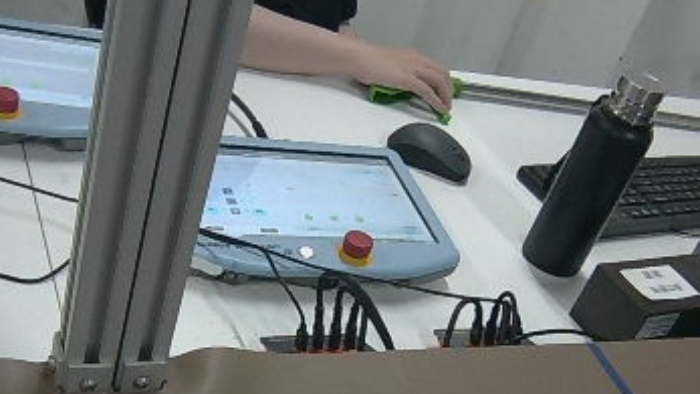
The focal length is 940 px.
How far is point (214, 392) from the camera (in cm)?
60.4
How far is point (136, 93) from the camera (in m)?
0.45
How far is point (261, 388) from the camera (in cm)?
62.1
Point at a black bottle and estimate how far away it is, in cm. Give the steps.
Location: (590, 180)
Opposite edges: (538, 268), (648, 75)
Size in the image = √((648 - 538)² + (268 - 75)²) = 222 px
Actual size ≈ 23.1 cm
Depth = focal length × actual size / size in the image = 940 × 23.1 / 222 = 97.8 cm
